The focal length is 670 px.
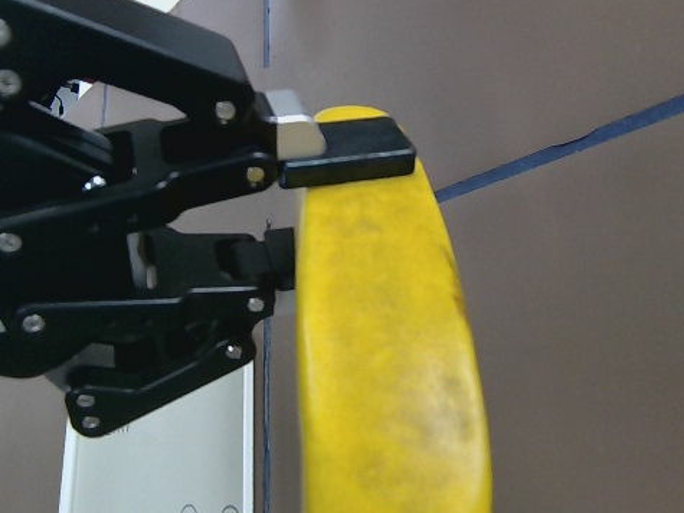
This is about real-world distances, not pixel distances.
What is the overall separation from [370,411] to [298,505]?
0.43m

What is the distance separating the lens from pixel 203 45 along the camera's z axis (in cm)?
14.0

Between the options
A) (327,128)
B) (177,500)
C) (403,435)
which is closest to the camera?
(403,435)

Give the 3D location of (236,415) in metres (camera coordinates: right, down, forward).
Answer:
(-0.092, 0.138, 0.585)

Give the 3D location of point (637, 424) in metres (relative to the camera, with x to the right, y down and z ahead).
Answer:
(0.147, 0.083, 0.340)

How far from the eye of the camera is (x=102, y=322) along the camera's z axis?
17.6 centimetres

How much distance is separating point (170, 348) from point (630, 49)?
0.31m

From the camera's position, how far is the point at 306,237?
14.7 centimetres

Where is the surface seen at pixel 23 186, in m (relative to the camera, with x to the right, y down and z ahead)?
(-0.072, -0.016, 0.147)

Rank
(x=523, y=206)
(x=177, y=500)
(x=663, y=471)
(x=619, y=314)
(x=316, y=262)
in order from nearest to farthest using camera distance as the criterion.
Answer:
(x=316, y=262) < (x=663, y=471) < (x=619, y=314) < (x=523, y=206) < (x=177, y=500)

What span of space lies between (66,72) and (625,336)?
30.9 centimetres

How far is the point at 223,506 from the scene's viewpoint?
0.57 meters

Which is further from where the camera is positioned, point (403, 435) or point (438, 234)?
point (438, 234)

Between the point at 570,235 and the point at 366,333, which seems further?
the point at 570,235

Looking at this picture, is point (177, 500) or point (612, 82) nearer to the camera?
point (612, 82)

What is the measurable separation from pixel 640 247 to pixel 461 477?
0.28m

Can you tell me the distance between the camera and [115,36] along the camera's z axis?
0.424ft

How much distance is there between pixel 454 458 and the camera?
11.2 cm

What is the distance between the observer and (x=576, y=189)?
1.266ft

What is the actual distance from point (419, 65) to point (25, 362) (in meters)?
0.39

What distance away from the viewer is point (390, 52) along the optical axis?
1.720 feet

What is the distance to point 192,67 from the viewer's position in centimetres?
13.4
